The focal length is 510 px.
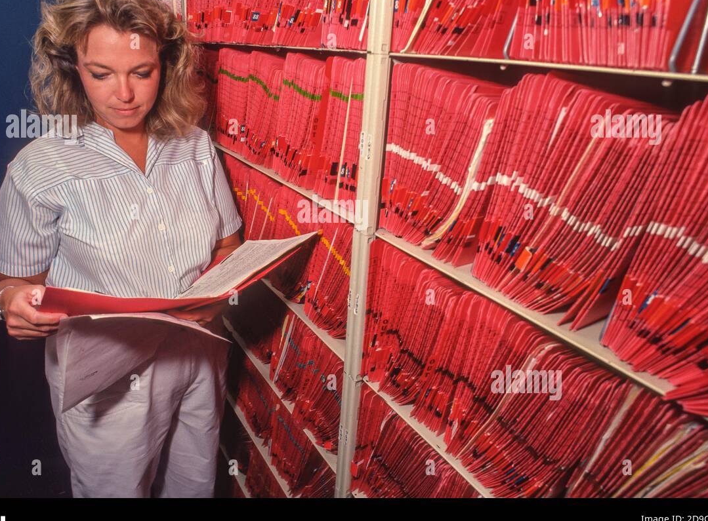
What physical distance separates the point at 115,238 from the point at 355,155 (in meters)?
0.67

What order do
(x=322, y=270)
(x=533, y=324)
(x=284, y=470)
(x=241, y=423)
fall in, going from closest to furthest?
1. (x=533, y=324)
2. (x=322, y=270)
3. (x=284, y=470)
4. (x=241, y=423)

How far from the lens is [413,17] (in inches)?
41.1

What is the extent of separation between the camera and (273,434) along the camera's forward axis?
1905 millimetres

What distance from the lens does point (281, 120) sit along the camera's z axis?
60.7 inches

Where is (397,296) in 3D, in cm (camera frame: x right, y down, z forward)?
(10, 9, 125)

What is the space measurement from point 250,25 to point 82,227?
847 millimetres

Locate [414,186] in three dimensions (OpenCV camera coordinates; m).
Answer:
(0.13, -0.17, 1.14)

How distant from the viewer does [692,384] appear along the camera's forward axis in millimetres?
725

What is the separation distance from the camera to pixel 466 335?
1094mm

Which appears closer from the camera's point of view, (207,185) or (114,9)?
(114,9)

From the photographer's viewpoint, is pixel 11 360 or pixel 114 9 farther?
pixel 11 360

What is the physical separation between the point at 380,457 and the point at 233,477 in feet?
3.72

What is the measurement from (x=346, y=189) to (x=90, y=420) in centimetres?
97

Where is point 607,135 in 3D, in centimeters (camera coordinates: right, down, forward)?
(38, -19, 78)

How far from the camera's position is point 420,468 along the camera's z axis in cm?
129

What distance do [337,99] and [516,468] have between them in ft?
3.08

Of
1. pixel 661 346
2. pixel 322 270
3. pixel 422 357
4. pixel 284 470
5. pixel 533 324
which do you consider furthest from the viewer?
pixel 284 470

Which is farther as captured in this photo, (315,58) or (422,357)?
(315,58)

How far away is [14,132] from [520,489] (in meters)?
3.94

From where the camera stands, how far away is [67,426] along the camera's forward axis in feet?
4.76

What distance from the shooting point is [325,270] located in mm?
1483

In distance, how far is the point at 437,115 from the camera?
1049mm
